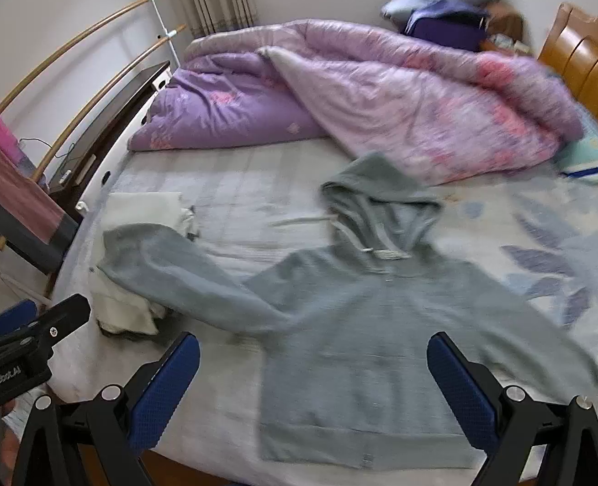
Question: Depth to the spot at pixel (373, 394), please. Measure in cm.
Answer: 46.2 cm

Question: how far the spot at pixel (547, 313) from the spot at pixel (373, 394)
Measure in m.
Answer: 0.467 m

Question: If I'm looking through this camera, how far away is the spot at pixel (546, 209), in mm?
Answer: 606 mm

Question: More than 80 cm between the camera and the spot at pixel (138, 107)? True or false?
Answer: True

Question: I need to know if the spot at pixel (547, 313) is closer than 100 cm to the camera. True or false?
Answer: True

